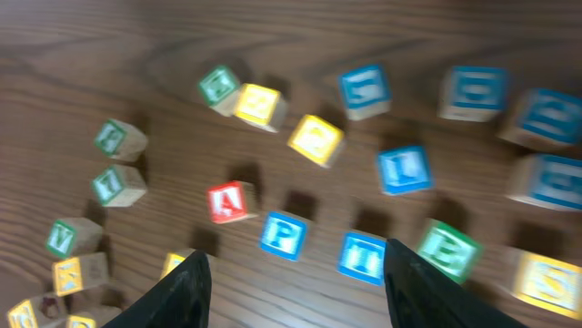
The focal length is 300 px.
Question: What's the range from the camera to the spot at <427, 72>?
Answer: 243 millimeters.

Question: need distance the spot at <364, 298> to the spot at <258, 88>
Answer: 189 millimeters.

Question: Estimate depth: the spot at <79, 214>.
Answer: 318 millimeters.

